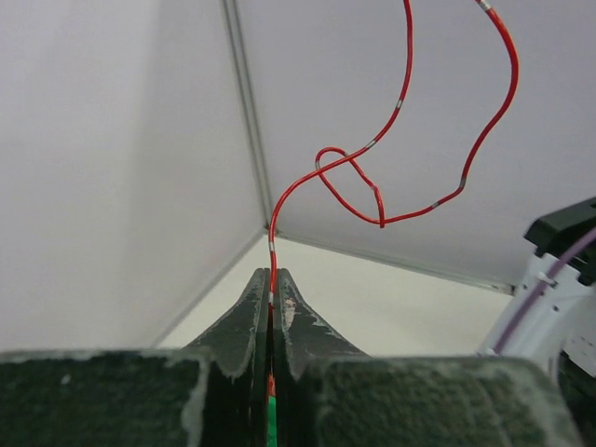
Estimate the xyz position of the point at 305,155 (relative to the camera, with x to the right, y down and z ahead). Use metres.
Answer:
(0.018, -0.172, 1.014)

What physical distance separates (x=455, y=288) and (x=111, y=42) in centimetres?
82.6

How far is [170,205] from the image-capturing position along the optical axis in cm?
84.5

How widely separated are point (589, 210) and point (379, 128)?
518 millimetres

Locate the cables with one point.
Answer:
(407, 66)

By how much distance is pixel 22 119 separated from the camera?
1.823 ft

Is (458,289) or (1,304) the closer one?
(1,304)

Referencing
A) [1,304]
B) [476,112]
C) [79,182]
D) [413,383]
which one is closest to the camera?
[413,383]

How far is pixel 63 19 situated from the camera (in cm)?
57.8

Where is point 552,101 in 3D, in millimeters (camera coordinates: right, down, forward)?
(437, -211, 710)

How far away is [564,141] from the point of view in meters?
0.735

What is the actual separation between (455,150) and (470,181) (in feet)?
0.246

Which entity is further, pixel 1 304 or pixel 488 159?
pixel 488 159

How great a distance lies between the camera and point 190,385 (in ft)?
0.105

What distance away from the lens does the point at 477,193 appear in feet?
2.831

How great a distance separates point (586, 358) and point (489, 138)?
0.423 m

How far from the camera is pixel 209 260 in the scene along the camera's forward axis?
3.246 feet

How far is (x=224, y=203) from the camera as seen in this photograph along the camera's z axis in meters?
1.006
